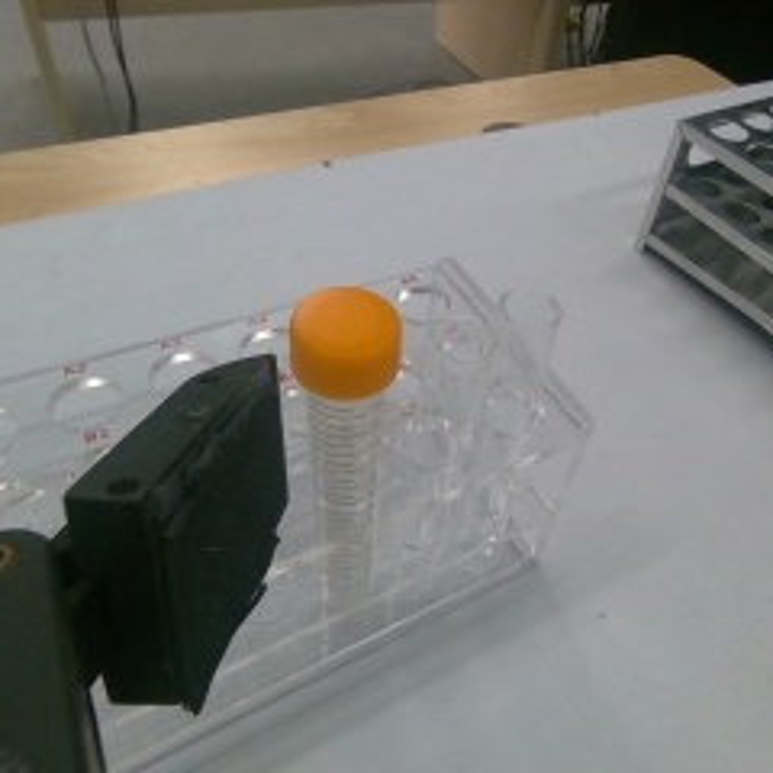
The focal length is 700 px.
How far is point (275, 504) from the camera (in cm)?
9.4
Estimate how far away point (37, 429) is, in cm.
16.5
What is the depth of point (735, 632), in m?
0.231
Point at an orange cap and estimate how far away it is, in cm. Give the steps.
Position in the image: (343, 320)
Opposite edges: (291, 343), (400, 343)
Span in pixels = 400 - 291 = 109 px
Real span ≈ 2.0 cm
Depth = focal length × real span / span in pixels = 700 × 2.0 / 109 = 12.8 cm
